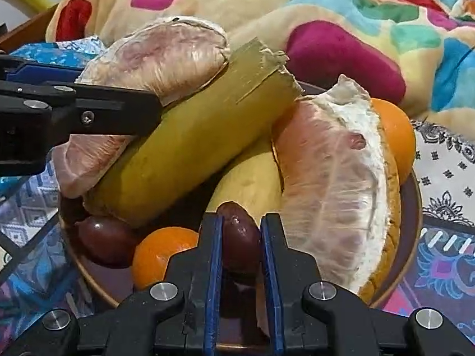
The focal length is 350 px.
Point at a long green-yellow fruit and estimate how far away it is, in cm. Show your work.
Location: (198, 135)
Edges: (110, 212), (284, 63)
Apparent size = sqrt((284 - 110)^2 + (212 - 63)^2) = 229 px
Real size: about 10.0 cm
Distance from the camera = focal length * real size / apparent size = 350 * 10.0 / 229 = 15.3 cm
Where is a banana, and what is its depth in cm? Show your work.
Location: (251, 180)
Edges: (227, 168), (280, 195)
Apparent size = sqrt((280 - 227)^2 + (195 - 168)^2) = 59 px
Real size: about 2.6 cm
Distance from the camera = focal length * real size / apparent size = 350 * 2.6 / 59 = 15.4 cm
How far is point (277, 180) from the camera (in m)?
0.147
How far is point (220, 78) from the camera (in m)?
0.145
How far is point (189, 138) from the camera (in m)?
0.145
